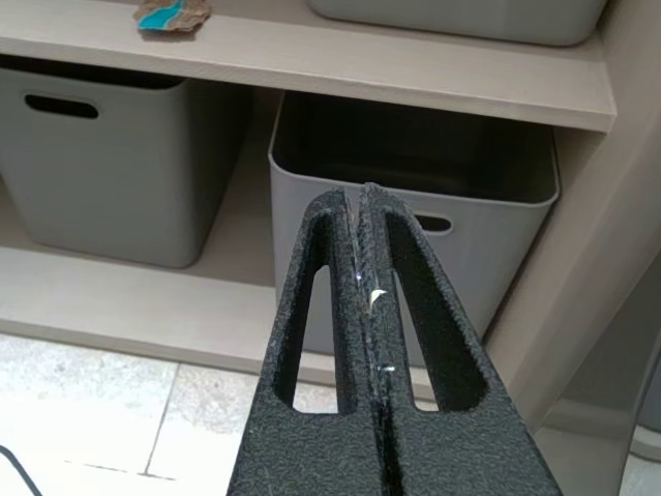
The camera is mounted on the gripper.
direct distance the point at x=158, y=246–the point at x=658, y=58 (millimetres):
604
the point at x=524, y=70 camera distance (millimetres):
518
distance from camera to the point at x=215, y=341 (millimetres):
822
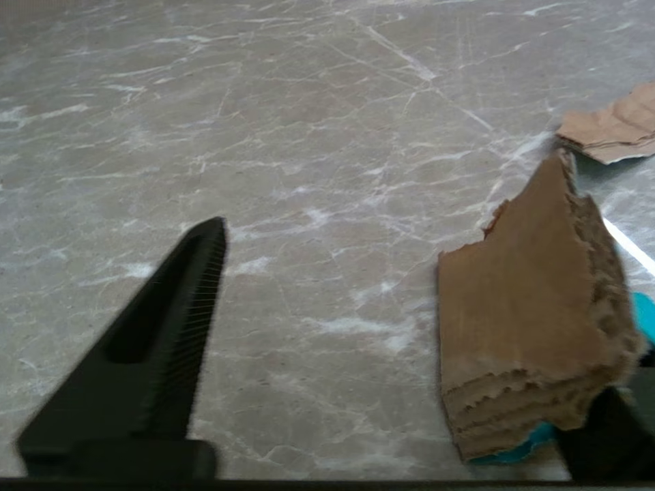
direct distance the point at x=280, y=427–the point at x=337, y=343 (millimetres):
38
the point at x=300, y=112 camera distance (millimetres):
287
distance from camera to the point at x=119, y=363 (millimetres):
78
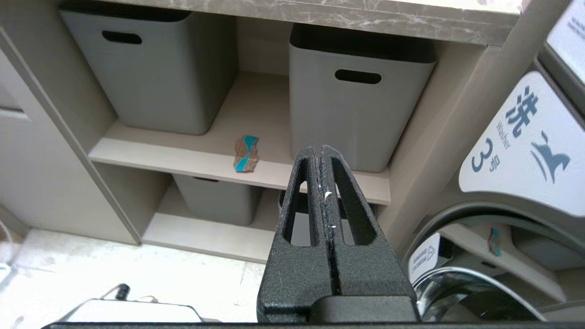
direct distance the point at x=486, y=78–the scrap at x=245, y=153 (millimetres):
520
the scrap at x=245, y=153 camera distance (millimetres):
737
distance from camera to the point at x=130, y=245 (millimetres):
1025
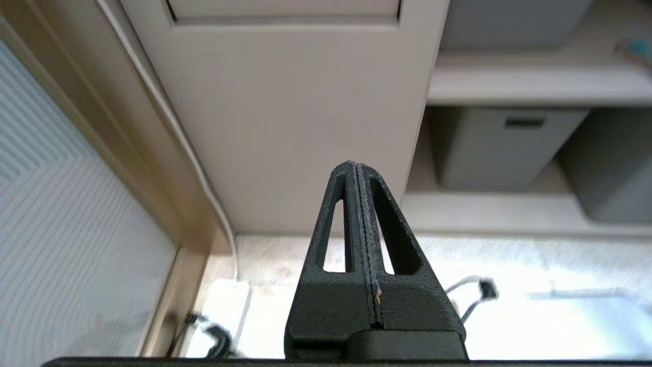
direct distance the point at x=131, y=348–the pale floor at x=268, y=319 (millimetres):
283
the pale floor at x=268, y=319 camera distance (millimetres):
777
distance from camera to the point at x=184, y=187 (millimetres):
676
